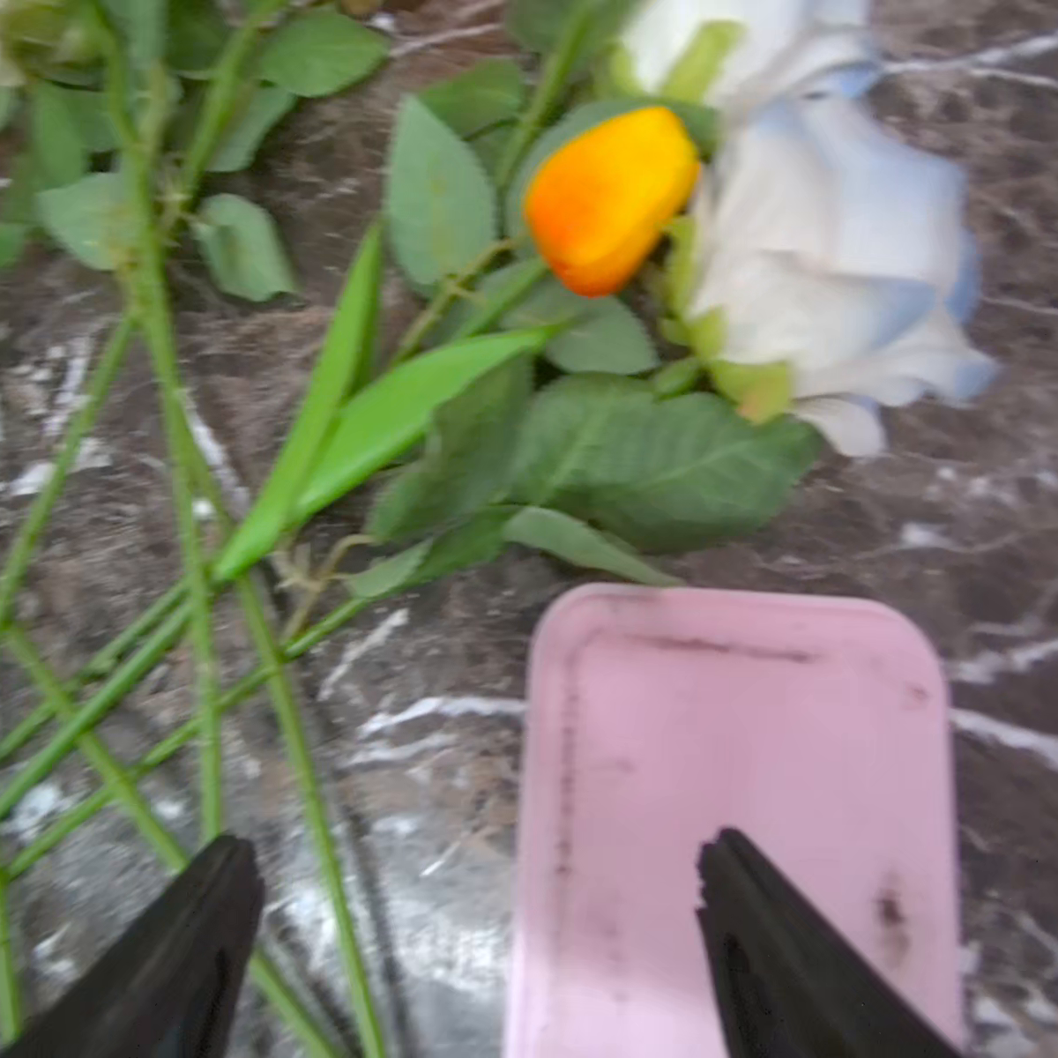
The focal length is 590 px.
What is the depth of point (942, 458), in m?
0.160
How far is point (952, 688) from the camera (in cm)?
15.1
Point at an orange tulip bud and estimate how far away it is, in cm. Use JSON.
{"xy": [613, 185], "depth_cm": 15.0}
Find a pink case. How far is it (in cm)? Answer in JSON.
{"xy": [718, 711], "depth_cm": 13.7}
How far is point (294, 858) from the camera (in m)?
0.183
